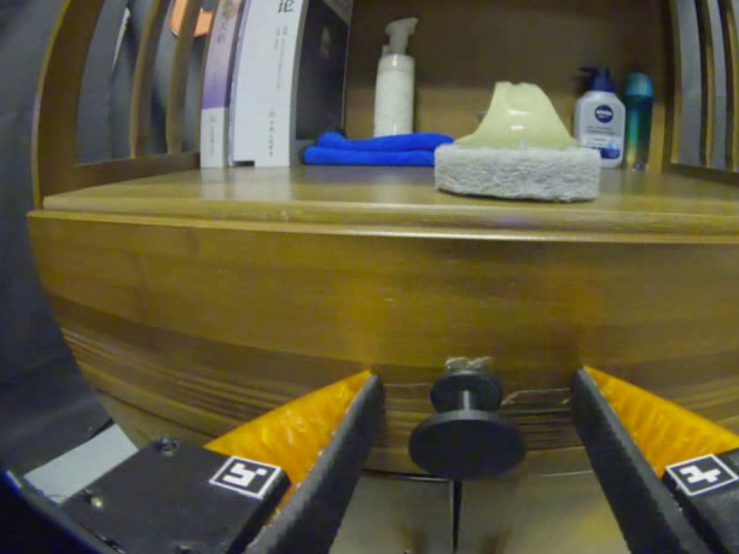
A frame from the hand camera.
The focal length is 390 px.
The estimated depth of the spot at pixel (399, 59) from the camera is 379mm.
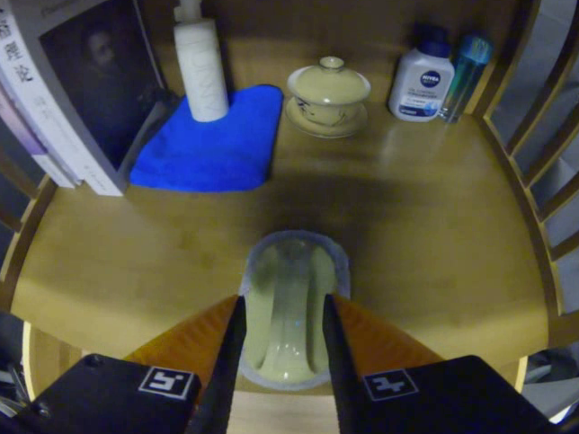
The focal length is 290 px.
The estimated depth of the spot at pixel (352, 96) from the camera is 245mm.
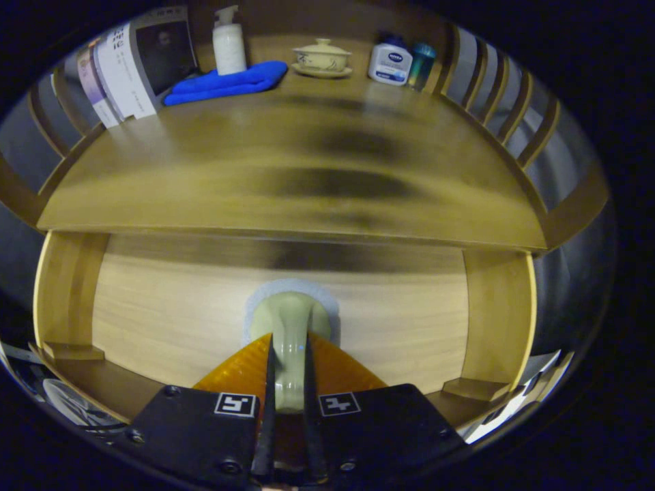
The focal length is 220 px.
The estimated depth of the spot at pixel (327, 366) from the camera is 94mm.
